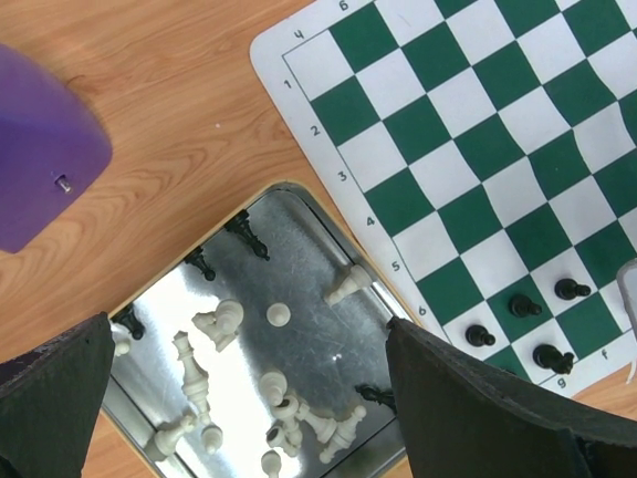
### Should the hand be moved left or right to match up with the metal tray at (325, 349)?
right

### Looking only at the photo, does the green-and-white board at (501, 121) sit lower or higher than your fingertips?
higher

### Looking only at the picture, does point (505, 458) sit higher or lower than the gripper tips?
lower

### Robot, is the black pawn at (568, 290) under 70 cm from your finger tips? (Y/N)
Y

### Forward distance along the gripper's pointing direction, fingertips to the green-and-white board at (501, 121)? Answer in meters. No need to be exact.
0.21 m

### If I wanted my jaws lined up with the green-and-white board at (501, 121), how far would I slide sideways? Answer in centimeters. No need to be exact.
18 cm to the right

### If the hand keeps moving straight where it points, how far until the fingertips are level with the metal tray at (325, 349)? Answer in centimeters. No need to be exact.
9 cm

